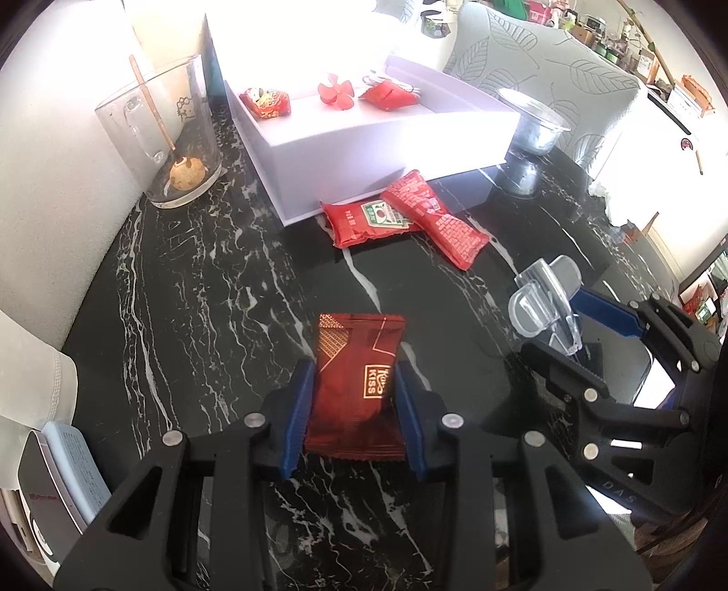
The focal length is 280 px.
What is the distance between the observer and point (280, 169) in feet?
0.457

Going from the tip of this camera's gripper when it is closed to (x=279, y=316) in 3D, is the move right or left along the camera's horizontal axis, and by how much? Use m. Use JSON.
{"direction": "left", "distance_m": 0.039}

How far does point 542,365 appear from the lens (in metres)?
0.116

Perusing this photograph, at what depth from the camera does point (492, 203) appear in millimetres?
195

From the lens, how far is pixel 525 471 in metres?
0.052

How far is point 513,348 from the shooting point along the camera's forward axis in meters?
0.135

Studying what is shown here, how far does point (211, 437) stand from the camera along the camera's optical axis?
0.232ft

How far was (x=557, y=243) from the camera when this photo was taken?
6.97 inches

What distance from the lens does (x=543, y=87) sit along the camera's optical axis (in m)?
0.330

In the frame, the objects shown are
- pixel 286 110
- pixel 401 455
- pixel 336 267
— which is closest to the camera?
pixel 401 455

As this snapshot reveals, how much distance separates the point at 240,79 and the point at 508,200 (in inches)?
12.27

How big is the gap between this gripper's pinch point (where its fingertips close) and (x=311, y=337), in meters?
0.026

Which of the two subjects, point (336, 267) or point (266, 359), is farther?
point (336, 267)

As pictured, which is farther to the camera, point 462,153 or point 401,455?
point 462,153

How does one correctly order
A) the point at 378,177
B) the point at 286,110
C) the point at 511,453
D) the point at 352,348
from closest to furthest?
the point at 511,453 → the point at 352,348 → the point at 378,177 → the point at 286,110

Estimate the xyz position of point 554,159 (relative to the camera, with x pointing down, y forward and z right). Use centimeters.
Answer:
(-16.6, 25.4, 25.1)

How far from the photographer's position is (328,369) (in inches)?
4.73

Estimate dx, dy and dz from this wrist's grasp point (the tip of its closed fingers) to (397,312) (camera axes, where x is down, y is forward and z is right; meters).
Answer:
(-0.024, 0.015, 0.023)

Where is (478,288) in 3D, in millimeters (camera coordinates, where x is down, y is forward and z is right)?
(-2, 154, 73)

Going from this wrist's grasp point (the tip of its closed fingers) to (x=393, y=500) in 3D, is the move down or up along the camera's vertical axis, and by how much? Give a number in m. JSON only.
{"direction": "down", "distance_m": 0.058}

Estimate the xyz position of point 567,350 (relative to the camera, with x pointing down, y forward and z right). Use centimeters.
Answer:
(3.4, 12.7, 12.5)

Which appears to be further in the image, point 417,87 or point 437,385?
point 417,87

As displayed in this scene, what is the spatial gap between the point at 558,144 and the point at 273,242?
1.711 ft

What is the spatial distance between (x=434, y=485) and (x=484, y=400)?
0.159 feet

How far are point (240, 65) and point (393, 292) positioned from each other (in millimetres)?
313

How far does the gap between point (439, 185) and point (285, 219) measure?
0.397 ft

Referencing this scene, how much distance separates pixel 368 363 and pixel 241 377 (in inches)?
2.48
